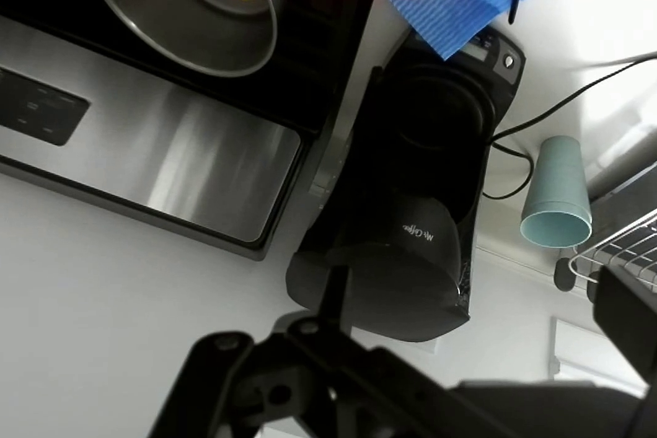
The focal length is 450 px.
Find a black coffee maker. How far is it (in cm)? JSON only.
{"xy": [398, 248], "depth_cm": 42.7}
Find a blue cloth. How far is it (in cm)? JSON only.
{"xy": [450, 21], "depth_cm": 51.1}
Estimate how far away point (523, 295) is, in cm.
77.5
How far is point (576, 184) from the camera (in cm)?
59.1
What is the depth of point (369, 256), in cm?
44.0
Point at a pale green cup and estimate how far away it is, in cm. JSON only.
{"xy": [556, 180], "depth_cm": 59.7}
